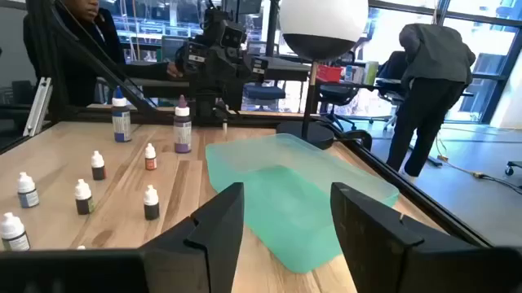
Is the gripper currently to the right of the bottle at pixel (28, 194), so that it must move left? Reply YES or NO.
YES
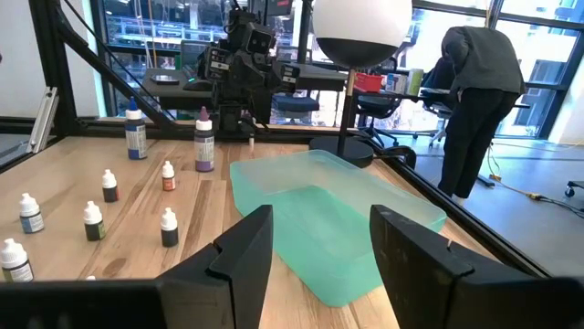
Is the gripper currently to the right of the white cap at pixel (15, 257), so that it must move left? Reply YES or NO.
YES
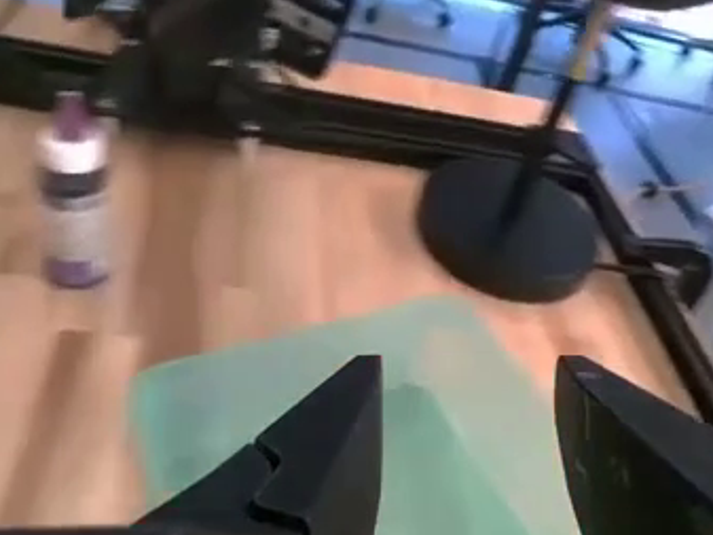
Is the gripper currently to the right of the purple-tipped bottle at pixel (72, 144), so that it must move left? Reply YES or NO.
YES
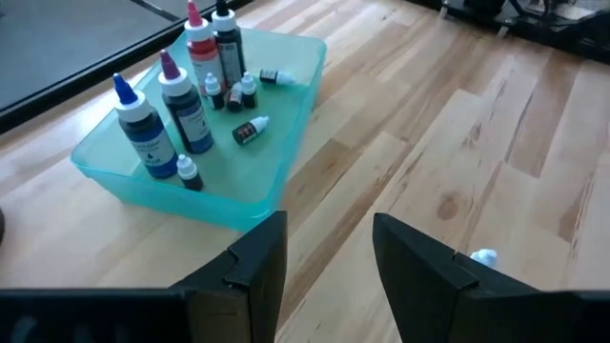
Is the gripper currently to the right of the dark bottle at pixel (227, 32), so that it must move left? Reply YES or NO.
YES
